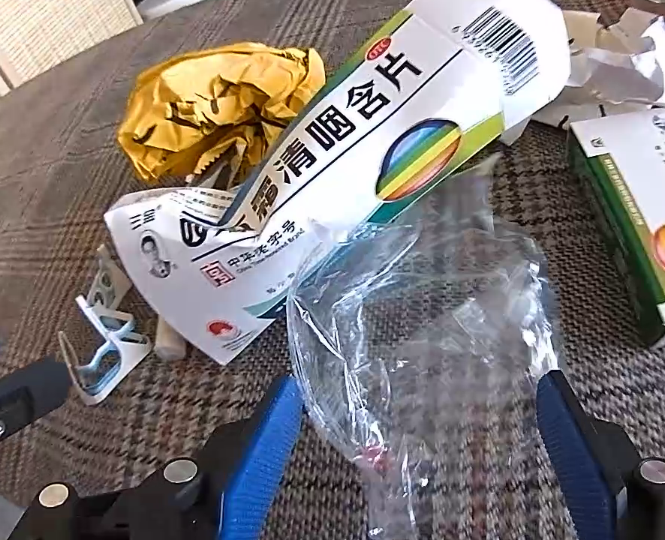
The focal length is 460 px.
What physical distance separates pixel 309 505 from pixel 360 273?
81mm

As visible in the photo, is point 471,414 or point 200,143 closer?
point 471,414

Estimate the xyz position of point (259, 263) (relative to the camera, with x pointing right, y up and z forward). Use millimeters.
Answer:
(-21, 2, 133)

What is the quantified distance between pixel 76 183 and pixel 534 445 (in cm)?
34.5

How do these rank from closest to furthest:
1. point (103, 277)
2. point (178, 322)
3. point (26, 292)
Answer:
point (178, 322) < point (103, 277) < point (26, 292)

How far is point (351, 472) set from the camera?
0.476ft

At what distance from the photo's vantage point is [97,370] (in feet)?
0.647

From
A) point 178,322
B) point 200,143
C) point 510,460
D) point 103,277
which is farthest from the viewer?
point 103,277

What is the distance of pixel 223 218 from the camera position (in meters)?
0.143

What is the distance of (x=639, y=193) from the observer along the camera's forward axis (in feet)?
0.456

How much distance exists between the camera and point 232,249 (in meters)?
0.131

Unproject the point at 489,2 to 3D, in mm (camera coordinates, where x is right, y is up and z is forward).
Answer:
(44, 80, 115)

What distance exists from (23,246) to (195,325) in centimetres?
23.9

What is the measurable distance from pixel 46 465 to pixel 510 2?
0.272 metres

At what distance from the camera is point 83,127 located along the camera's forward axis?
14.53 inches

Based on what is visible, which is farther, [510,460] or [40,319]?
[40,319]

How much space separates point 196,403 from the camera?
0.179 meters

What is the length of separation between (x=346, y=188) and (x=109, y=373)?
143 millimetres

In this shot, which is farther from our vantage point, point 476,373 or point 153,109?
point 153,109

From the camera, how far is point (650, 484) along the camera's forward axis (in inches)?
2.27

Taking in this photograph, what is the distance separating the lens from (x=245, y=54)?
190mm

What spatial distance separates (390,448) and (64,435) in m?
0.162

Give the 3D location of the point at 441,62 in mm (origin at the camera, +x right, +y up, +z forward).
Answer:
(29, 59, 120)
